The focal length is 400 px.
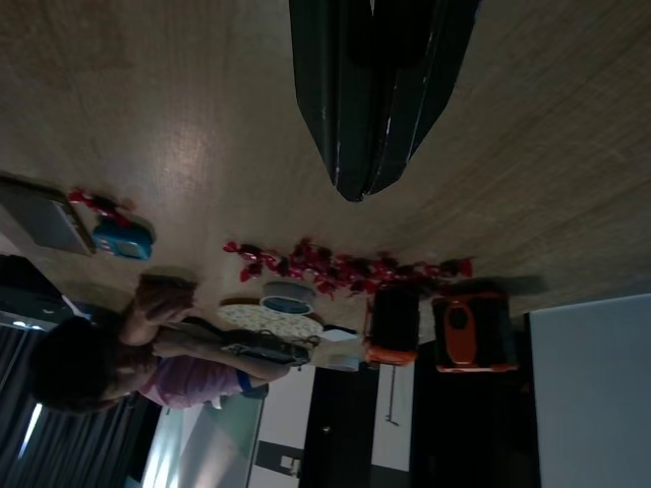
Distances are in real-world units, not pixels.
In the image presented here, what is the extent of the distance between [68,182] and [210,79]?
0.22 meters

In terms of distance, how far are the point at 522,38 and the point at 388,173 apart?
0.15 metres

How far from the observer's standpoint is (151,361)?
0.88 m

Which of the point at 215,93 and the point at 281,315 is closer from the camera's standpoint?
the point at 215,93

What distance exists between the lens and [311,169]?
303 millimetres

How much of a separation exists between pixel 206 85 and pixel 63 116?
0.408 ft

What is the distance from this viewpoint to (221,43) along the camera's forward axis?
0.696 ft

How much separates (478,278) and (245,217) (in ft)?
0.85

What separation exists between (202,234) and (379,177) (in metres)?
0.38

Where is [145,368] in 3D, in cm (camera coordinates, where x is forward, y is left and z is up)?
(88.0, 39.7, -25.9)

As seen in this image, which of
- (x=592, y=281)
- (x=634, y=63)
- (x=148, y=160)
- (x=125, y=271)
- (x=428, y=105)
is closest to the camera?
(x=428, y=105)

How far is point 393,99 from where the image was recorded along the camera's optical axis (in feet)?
0.22

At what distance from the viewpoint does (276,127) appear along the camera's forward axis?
265mm

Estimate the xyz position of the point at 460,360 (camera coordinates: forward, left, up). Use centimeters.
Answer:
(44.3, -14.8, -12.1)

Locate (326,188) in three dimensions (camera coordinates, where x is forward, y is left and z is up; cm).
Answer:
(32.4, 0.0, 5.0)

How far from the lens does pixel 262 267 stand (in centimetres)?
50.5

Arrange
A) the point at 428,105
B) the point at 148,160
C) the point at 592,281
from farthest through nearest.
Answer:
the point at 592,281, the point at 148,160, the point at 428,105

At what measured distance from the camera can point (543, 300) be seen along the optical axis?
1.570ft

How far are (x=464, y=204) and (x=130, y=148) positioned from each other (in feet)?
0.87

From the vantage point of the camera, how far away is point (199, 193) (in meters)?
0.36

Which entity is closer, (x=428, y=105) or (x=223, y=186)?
(x=428, y=105)

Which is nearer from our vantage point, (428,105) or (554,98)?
(428,105)

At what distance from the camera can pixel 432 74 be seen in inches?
2.57
